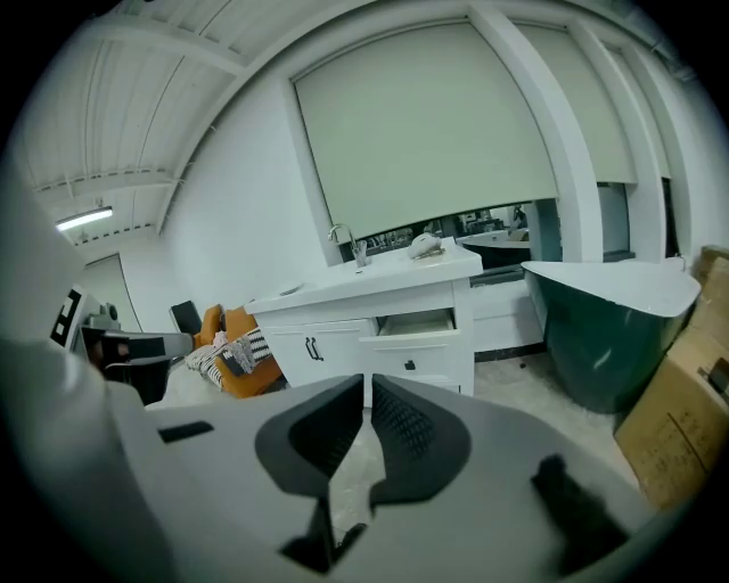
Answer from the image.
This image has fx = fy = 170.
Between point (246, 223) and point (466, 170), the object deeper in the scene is point (246, 223).
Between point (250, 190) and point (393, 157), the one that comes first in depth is point (393, 157).
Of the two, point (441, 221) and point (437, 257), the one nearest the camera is point (437, 257).
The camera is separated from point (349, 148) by 105 cm.
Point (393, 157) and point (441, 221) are 54 cm apart.
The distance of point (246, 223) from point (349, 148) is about 109 cm.
